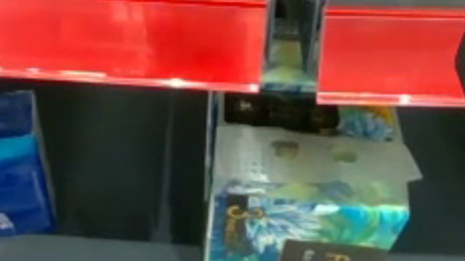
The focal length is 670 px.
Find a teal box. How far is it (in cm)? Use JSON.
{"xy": [307, 189], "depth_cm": 44.9}
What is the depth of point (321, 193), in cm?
44.7
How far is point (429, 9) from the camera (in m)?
0.24
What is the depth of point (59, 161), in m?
0.68
